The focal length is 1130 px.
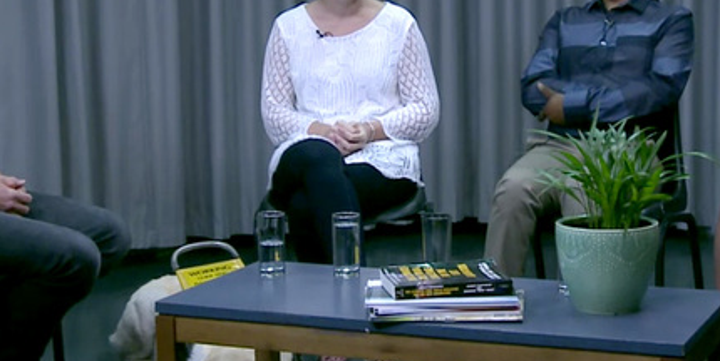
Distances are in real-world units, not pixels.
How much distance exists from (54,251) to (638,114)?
153 cm

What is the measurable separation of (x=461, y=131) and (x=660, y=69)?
1740mm

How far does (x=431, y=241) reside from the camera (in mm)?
2213

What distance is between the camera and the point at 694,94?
170 inches

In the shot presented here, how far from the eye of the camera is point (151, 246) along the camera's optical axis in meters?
4.28

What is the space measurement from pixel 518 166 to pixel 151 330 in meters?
1.02

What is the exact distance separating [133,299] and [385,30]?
956mm

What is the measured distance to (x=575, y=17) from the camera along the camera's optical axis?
322 centimetres

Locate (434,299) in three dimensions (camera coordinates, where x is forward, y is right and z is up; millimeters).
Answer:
(1816, 120, -192)

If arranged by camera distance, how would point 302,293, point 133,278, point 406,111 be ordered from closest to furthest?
1. point 302,293
2. point 406,111
3. point 133,278

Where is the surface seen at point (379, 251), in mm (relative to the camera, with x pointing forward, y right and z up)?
(4282, 74, -269)

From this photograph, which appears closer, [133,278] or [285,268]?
[285,268]

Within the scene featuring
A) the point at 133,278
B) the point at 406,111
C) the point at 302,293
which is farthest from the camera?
the point at 133,278

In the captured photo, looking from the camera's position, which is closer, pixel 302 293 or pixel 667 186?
pixel 302 293

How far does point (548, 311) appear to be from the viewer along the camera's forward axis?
184cm

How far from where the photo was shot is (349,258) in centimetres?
217

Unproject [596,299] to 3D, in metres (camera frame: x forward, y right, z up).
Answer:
(1.80, 0.38, -0.19)

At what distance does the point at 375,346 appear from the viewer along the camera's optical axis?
1827mm

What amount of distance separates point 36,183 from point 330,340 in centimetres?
230

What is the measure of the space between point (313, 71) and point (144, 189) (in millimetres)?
1462

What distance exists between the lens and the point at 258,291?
207 cm

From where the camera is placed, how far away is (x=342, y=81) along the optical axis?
3.00 meters

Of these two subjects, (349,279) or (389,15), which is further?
(389,15)
